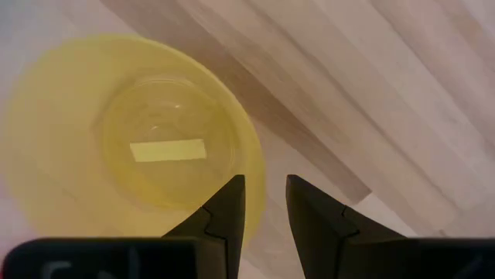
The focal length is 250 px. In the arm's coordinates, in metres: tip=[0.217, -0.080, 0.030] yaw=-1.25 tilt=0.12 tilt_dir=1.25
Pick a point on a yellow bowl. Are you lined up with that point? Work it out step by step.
Yellow bowl: at (155, 147)
Where the gripper would land: (271, 152)
Error right in the image ≈ -0.070 m
Error up in the image ≈ 0.001 m
Image right, in the arm's axes = (cos(yaw), sin(yaw)) = (cos(-1.25), sin(-1.25)) = (0.315, -0.949)
Image up, in the arm's axes = (-sin(yaw), cos(yaw)) = (0.949, 0.315)
Move = error right × image right + error up × image up = -0.070 × (0.315, -0.949) + 0.001 × (0.949, 0.315) = (-0.021, 0.067) m
Target = tip + move = (0.217, -0.080) + (-0.021, 0.067) = (0.196, -0.013) m
Length of the move = √((-0.021)² + 0.067²) = 0.070 m
Lined up (within 0.02 m)? 0.070 ≥ 0.02, so no
